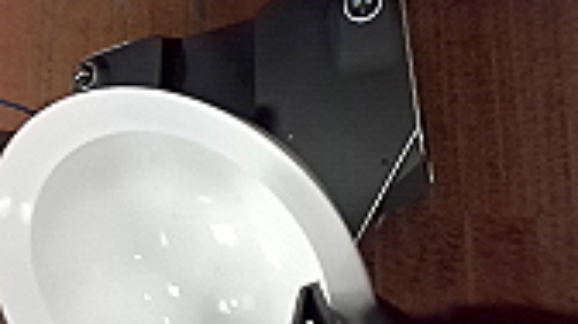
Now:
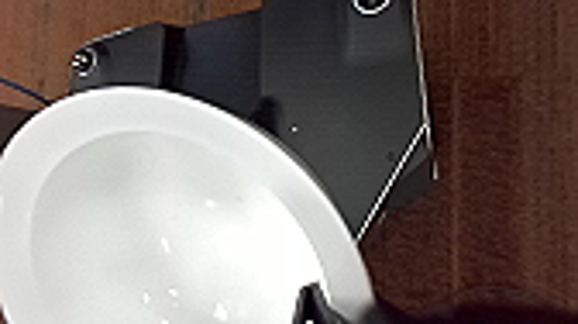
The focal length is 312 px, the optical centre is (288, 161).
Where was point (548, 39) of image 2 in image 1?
[562, 181]
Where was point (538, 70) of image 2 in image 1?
[553, 213]
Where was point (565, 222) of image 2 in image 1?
out of view
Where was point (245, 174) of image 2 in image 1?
moved
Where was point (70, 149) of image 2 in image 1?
moved
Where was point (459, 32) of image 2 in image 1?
[469, 167]
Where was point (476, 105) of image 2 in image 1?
[490, 244]
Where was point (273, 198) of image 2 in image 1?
moved
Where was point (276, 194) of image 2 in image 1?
moved
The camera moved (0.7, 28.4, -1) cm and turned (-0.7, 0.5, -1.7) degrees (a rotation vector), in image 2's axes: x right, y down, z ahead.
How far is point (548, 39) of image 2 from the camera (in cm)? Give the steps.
Same point in image 1: (562, 181)
Lens distortion: small
With the camera's turn undone = (562, 181) rotated by (0.7, -0.5, 1.7) degrees = (556, 185)
Shift in y = 185 − 39 = 146 px
Pixels from centre = 185 − 161 = 24 px
Depth = (focal length × move down − pixels from centre × move ahead) ÷ shift = (312 × 28.4 − 24 × (-1)) ÷ 146 = (8860.8 − (-24)) ÷ 146 = 8884.8 ÷ 146 = 60.9 cm
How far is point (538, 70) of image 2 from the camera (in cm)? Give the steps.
Same point in image 1: (553, 213)
Lens distortion: small
With the camera's turn undone = (553, 213) rotated by (0.7, -0.5, 1.7) degrees = (546, 216)
Shift in y = 216 − 70 = 146 px
Pixels from centre = 216 − 161 = 55 px
Depth = (focal length × move down − pixels from centre × move ahead) ÷ shift = (312 × 28.4 − 55 × (-1)) ÷ 146 = (8860.8 − (-55)) ÷ 146 = 8915.8 ÷ 146 = 61.1 cm
